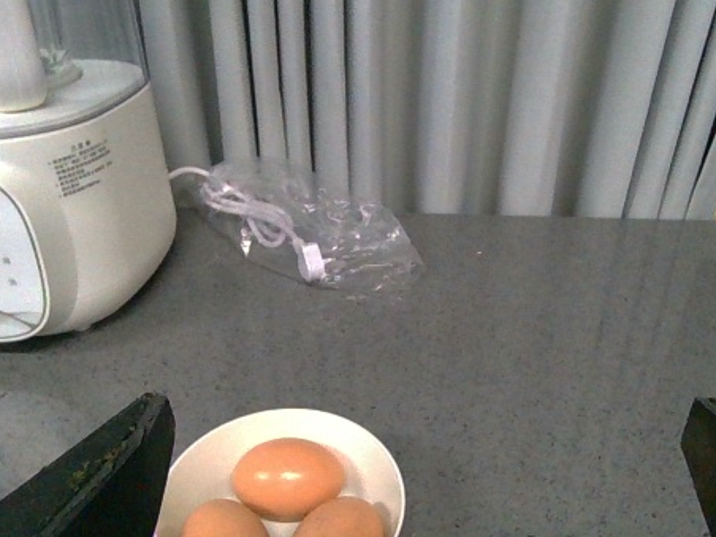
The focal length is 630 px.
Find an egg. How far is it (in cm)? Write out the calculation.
Position in the image: (287, 477)
Edge pixels: (245, 504), (328, 450)
Size in the image = √((328 − 245)² + (504 − 450)²) = 99 px
Real size ≈ 4.9 cm
Distance = focal length × real size ÷ size in the image = 630 × 4.9 ÷ 99 = 31.2 cm
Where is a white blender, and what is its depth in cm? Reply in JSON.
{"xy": [19, 213], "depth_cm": 39.2}
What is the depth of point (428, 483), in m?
0.364
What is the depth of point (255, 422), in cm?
34.5
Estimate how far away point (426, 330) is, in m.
0.495
